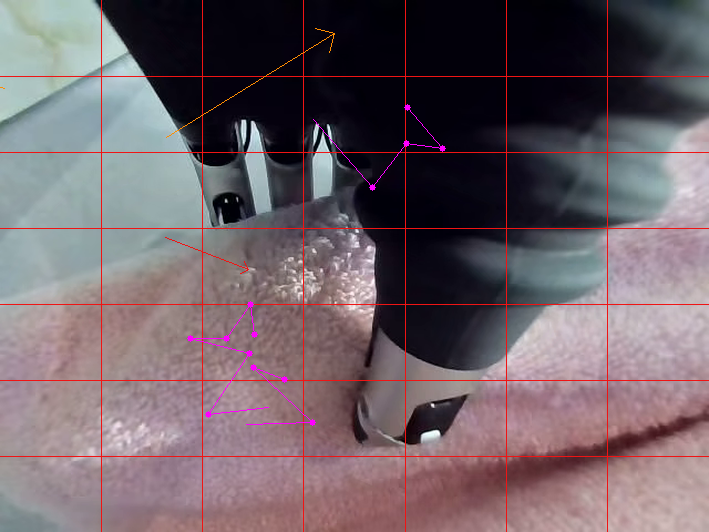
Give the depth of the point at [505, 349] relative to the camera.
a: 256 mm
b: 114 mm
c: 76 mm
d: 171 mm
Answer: c
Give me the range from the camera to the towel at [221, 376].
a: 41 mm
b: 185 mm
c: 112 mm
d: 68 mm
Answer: c
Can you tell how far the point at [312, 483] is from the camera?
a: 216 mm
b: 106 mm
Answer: b
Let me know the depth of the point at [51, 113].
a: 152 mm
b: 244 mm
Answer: a
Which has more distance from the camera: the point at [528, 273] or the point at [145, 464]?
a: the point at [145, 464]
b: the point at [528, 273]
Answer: a
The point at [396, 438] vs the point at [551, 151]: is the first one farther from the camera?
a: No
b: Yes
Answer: b
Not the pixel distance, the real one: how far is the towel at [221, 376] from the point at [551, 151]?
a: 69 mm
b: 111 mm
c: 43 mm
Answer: b
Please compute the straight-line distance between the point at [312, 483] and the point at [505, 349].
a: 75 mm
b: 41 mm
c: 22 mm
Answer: a
